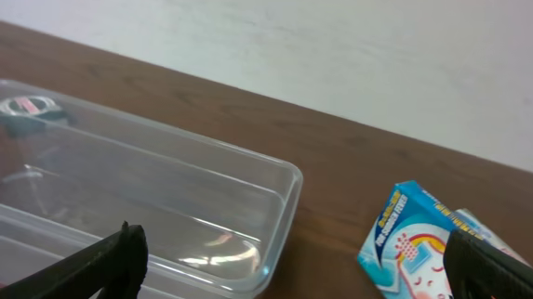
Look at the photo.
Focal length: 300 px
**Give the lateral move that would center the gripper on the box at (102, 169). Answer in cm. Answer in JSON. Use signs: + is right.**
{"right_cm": -19.5}

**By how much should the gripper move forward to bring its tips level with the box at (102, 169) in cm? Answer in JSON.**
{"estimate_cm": 19.0}

